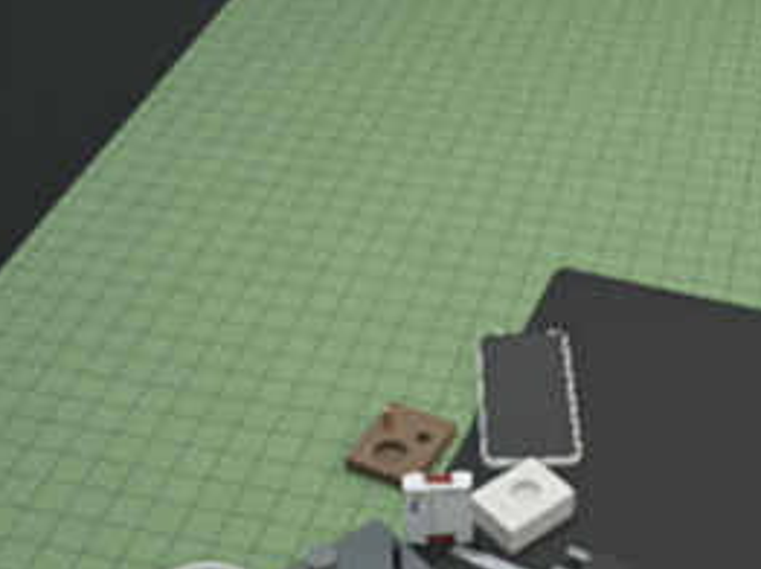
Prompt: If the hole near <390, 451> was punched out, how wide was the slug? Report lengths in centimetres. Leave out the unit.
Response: 3

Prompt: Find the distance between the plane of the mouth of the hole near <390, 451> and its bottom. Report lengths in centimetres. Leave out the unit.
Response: 1

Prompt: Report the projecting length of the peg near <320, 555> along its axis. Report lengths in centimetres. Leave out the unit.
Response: 4

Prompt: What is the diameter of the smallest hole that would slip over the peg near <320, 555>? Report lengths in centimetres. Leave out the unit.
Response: 2

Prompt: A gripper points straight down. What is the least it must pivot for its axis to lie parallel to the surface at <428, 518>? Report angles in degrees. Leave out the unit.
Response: 0

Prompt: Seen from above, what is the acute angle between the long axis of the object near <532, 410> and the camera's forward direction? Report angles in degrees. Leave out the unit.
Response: 4

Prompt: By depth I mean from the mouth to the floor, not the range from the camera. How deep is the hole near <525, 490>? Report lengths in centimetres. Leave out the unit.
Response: 1

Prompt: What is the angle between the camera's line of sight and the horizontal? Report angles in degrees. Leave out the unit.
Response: 38

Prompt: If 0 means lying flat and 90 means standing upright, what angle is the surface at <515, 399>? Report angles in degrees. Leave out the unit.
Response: 0

